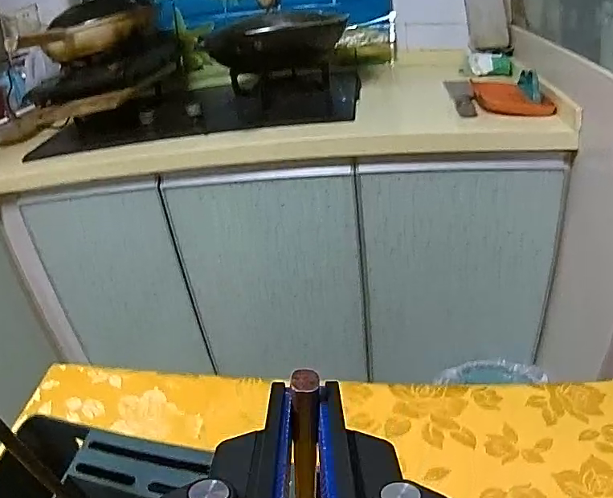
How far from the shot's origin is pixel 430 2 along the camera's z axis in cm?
116.1

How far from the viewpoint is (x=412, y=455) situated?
40.2cm

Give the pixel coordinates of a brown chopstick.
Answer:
[303,475]

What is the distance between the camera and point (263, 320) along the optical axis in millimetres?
1050

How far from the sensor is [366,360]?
1077 mm

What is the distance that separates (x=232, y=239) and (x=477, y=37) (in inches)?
30.64

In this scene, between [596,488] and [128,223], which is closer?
[596,488]

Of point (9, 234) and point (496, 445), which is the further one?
point (9, 234)

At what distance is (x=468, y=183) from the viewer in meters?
0.828

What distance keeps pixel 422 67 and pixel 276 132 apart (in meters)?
0.562

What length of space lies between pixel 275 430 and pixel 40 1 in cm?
162.0

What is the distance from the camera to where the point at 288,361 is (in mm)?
1107

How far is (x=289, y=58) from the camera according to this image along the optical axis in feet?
3.165

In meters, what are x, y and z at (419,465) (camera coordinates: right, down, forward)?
(0.099, 0.187, 0.393)

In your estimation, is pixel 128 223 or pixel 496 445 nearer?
pixel 496 445

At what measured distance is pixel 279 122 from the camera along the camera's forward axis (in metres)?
0.902

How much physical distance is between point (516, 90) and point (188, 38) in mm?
892

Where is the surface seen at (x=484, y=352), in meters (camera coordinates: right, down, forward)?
(0.393, 0.224, 1.029)
